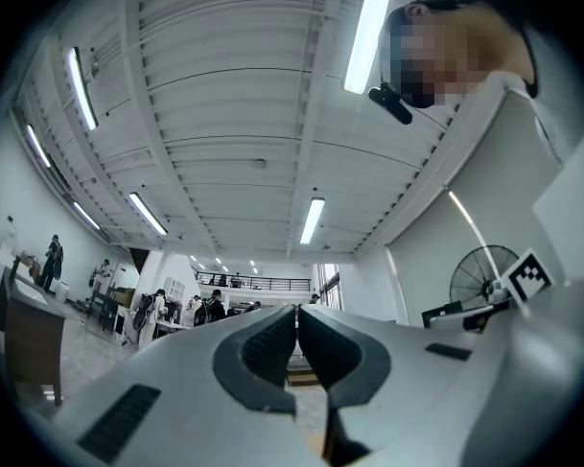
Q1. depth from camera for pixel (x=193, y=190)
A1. 207 centimetres.

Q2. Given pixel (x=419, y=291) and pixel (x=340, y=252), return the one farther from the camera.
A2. Pixel (x=340, y=252).

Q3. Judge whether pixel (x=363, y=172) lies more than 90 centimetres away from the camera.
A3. Yes.

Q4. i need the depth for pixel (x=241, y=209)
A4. 248 centimetres.

